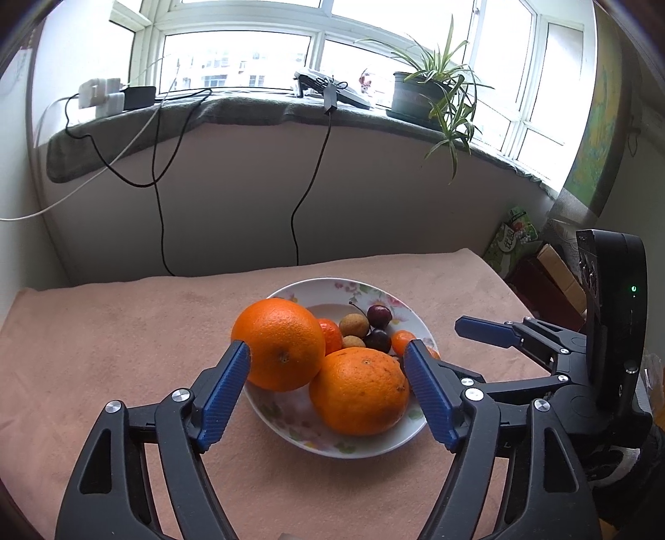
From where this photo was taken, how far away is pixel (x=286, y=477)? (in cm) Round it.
15 cm.

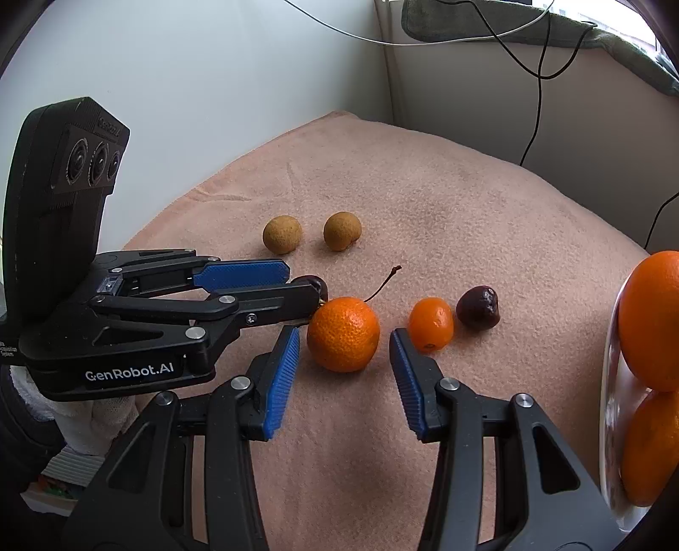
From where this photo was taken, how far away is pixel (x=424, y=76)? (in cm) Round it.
33 cm.

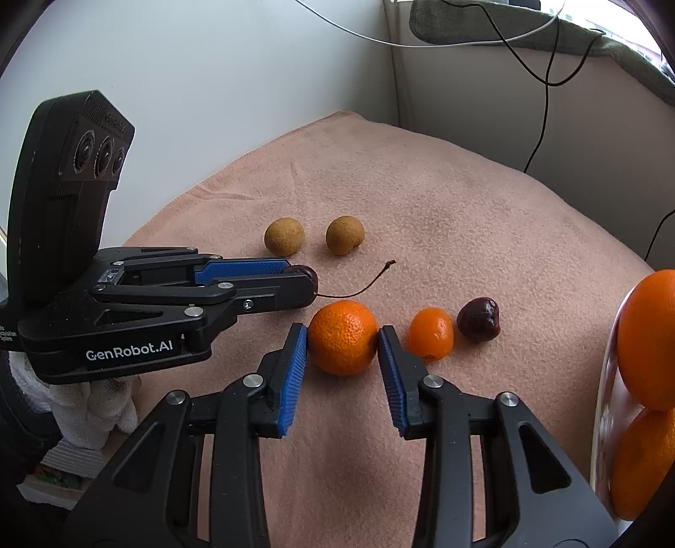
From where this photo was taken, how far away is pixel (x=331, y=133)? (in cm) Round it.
30 cm.

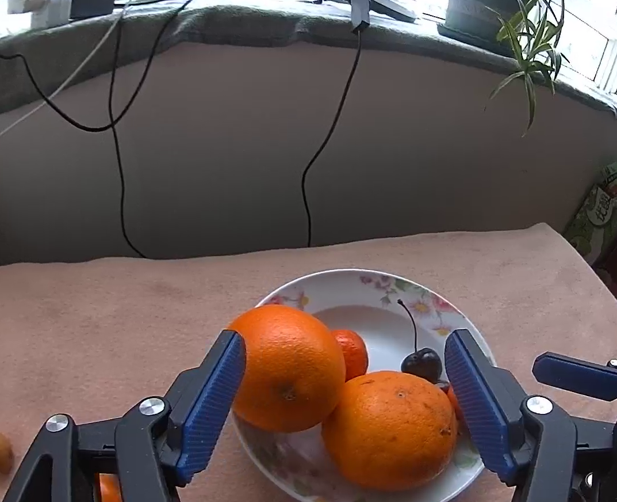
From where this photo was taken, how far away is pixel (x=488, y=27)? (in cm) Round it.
40 cm.

